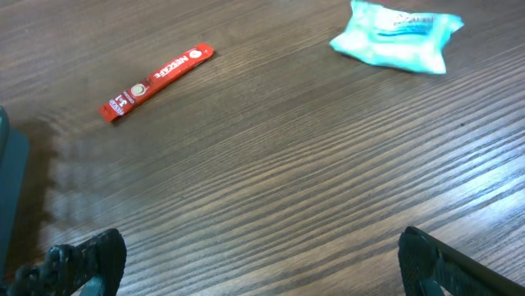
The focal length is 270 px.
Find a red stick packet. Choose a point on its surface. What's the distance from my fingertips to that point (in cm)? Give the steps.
Where the fingertips would meet: at (260, 243), depth ≈ 9.5 cm
Red stick packet: at (157, 82), depth ≈ 32.2 cm
Ahead = object depth - fingertip depth = 32.2 - 9.5 = 22.7 cm
Right of the fingertips ≈ -12.8 cm
Down from the fingertips ≈ -11.4 cm
Straight-line distance = √(ahead² + right² + down²) = √(22.7² + (-12.8)² + (-11.4)²) = 28.4 cm
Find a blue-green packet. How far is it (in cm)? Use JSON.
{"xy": [398, 37], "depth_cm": 28.5}
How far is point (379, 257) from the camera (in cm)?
20.9
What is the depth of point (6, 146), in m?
0.262
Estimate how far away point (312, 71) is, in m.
0.313
